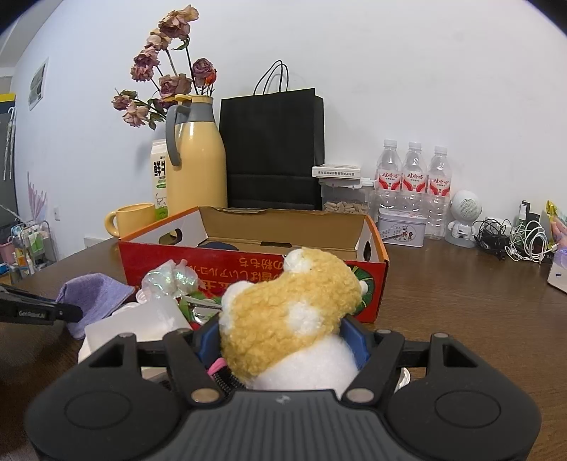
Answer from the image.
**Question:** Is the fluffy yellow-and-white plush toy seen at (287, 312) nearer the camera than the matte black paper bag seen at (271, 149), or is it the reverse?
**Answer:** the fluffy yellow-and-white plush toy

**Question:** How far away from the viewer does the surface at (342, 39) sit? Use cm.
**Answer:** approximately 50.2 cm

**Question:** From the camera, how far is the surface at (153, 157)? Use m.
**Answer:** approximately 0.591 m

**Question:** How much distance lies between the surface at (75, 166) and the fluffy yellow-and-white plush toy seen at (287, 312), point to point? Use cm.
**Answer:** approximately 146.8 cm

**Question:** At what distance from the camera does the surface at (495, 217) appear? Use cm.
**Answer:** approximately 52.9 cm

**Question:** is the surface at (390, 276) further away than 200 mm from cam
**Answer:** yep

